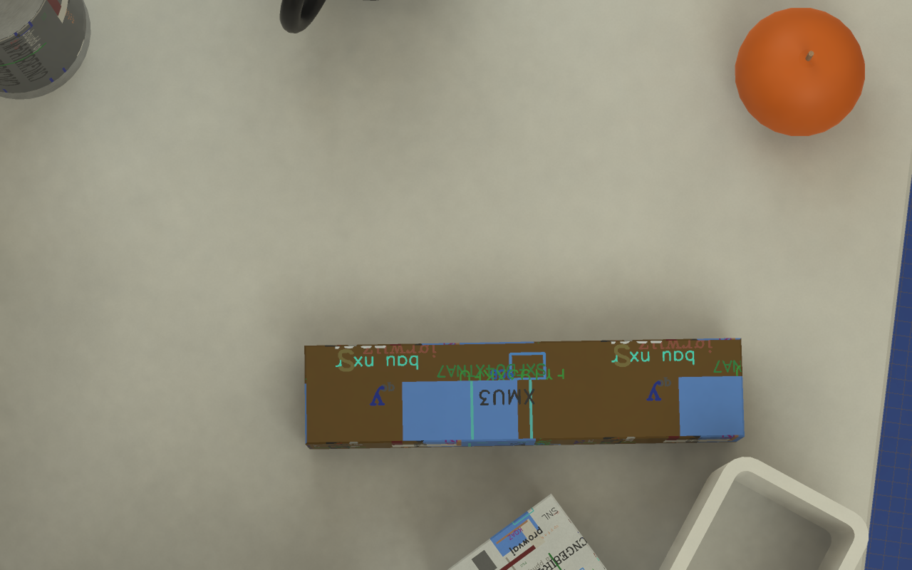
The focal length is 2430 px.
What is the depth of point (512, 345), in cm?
113.3
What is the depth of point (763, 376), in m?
1.17
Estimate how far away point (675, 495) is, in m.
1.16
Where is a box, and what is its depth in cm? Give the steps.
Location: (524, 393)
Endpoints: (305, 397), (742, 389)
Span in pixels = √((742 - 305)² + (397 - 389)²) = 437 px
True span ≈ 20.4 cm
Distance = focal length · true span / span in pixels = 2430 · 20.4 / 437 = 113.4 cm
